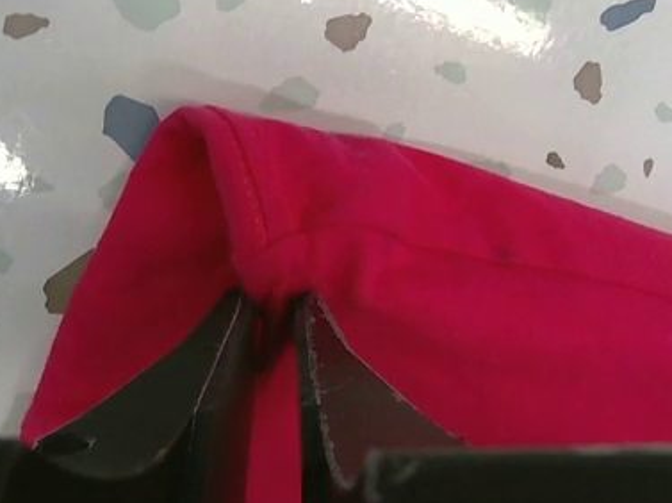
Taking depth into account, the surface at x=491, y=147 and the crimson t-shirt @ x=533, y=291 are 3.8 cm apart.
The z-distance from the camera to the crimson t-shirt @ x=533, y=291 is 18.0 cm.
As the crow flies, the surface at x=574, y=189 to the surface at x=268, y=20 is 9.4 cm.
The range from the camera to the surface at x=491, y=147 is 17.6 cm.
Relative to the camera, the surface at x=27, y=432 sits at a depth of 16.3 cm.
